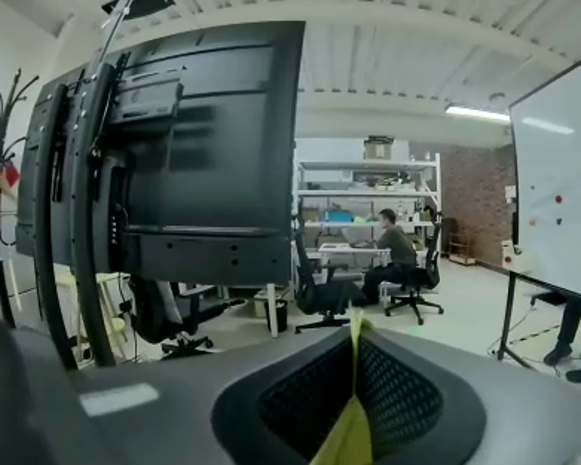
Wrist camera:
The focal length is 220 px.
Operator: For this image, determine the depth of point [231, 177].
Options: 0.17 m | 0.29 m | 0.50 m
Robot: 0.50 m
Operator: In terms of distance from the camera, does point [376, 80] exceed point [333, 125]?
Options: No | Yes
Robot: No
Operator: Depth of point [266, 278] from the viewer?
Options: 0.74 m | 0.49 m
Robot: 0.49 m
Operator: Point [507, 73] — depth?
Options: 1.40 m | 2.68 m
Robot: 1.40 m
Operator: I'm trying to figure out if point [413, 174] or point [387, 245] is closer to the camera. Which?
Options: point [413, 174] | point [387, 245]
Robot: point [387, 245]
Operator: how far between point [266, 278] and point [413, 174]
Options: 6.40 m | 3.09 m
Robot: 3.09 m
